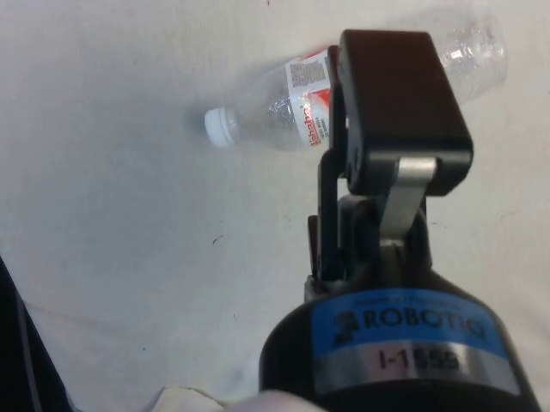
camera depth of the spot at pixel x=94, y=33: 0.41 metres
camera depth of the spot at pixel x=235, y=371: 0.70 metres
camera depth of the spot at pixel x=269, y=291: 0.60 metres
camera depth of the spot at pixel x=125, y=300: 0.61 metres
